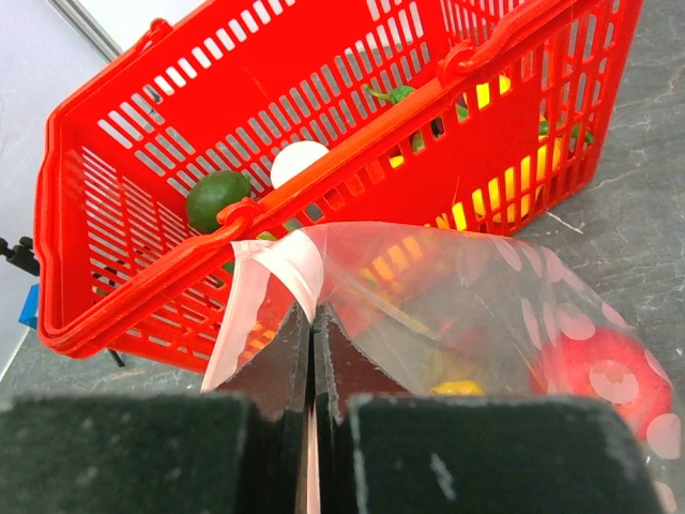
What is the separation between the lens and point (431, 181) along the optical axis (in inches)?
12.57

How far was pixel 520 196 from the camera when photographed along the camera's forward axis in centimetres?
39.1

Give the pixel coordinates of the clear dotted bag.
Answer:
(508,311)

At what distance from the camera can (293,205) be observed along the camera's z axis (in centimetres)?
26.4

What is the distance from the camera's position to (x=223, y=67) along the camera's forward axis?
0.487m

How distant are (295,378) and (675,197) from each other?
1.456ft

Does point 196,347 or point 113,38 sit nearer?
point 196,347

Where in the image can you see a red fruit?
(610,375)

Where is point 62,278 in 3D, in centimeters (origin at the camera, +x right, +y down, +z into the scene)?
(-19.2, 1.5, 30.6)

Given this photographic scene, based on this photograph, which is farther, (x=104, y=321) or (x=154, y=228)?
(x=154, y=228)

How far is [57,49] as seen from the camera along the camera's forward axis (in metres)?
0.797

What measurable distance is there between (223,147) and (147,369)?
28.7cm

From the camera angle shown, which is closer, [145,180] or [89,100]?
[89,100]

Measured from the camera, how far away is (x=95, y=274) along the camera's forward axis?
1.146ft

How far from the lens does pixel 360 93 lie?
0.567 meters

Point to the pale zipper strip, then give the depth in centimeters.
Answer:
(299, 257), 13.7 centimeters

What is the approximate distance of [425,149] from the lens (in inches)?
11.57

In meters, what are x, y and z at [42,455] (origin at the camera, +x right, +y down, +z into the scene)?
(-0.021, 0.014, 0.030)

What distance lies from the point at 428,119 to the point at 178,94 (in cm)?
33.1

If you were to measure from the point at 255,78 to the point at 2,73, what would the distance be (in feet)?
1.695
